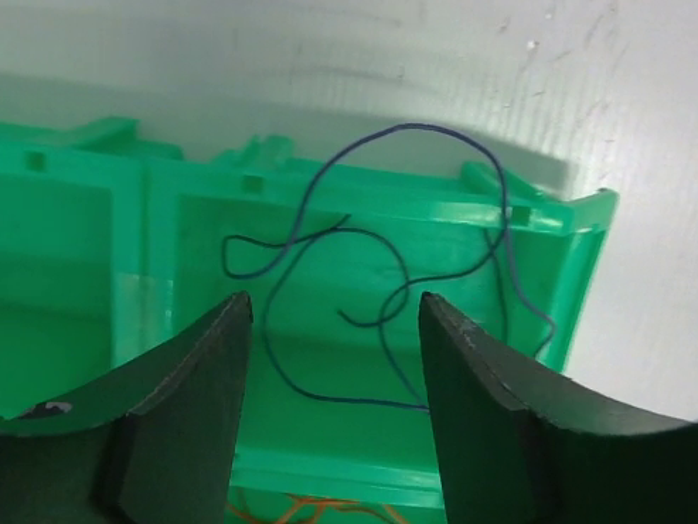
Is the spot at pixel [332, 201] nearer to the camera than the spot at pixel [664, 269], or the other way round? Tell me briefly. I'd say the spot at pixel [332, 201].
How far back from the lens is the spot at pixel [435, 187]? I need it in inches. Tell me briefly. Depth: 9.8 inches.
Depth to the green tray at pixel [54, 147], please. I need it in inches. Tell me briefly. Depth: 6.9 inches.
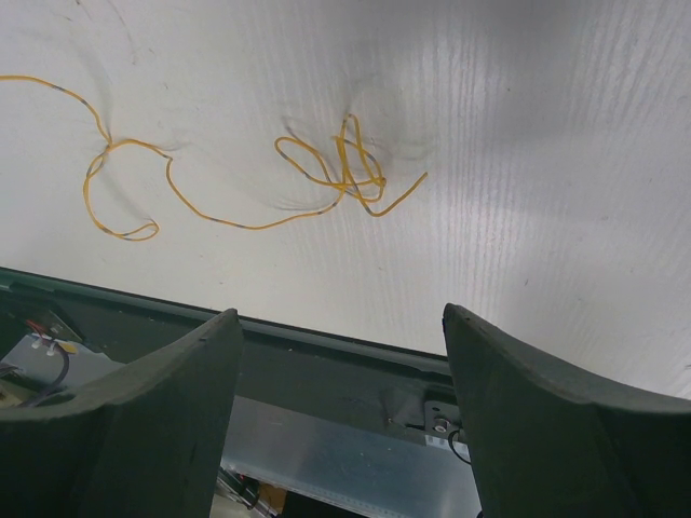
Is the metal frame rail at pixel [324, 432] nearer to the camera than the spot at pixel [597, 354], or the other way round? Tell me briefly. I'd say the spot at pixel [597, 354].
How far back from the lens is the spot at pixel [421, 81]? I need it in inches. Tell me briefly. Depth: 6.3 inches.
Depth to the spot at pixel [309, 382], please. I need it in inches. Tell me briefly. Depth: 15.6 inches.
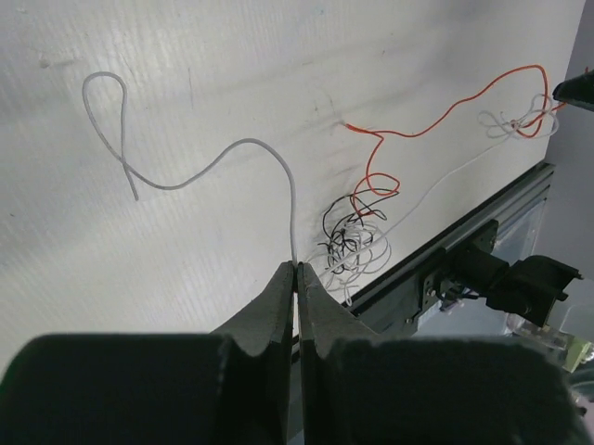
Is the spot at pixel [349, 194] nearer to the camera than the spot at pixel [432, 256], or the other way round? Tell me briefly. I'd say the spot at pixel [349, 194].
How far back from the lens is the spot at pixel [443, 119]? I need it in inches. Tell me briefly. Depth: 16.1 inches.
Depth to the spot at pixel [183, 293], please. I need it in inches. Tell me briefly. Depth: 11.3 inches.
